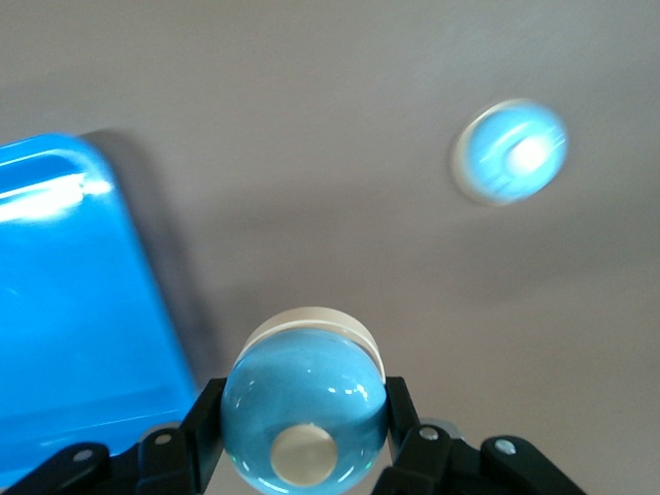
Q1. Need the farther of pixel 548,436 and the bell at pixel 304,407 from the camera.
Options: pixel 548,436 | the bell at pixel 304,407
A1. pixel 548,436

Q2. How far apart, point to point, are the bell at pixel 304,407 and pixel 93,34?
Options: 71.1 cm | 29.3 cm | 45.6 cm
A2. 29.3 cm

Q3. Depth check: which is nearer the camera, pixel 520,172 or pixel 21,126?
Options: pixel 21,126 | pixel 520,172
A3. pixel 520,172

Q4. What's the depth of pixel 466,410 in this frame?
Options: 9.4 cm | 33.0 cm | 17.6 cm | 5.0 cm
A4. 33.0 cm

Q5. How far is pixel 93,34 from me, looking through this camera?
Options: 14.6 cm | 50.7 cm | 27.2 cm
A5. 27.2 cm

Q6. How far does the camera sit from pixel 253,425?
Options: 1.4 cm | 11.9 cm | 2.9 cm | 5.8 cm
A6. 11.9 cm

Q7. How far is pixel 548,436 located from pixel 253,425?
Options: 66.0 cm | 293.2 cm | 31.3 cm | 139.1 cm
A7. 31.3 cm

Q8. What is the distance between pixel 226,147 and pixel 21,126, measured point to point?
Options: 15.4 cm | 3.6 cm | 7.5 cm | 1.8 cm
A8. 15.4 cm

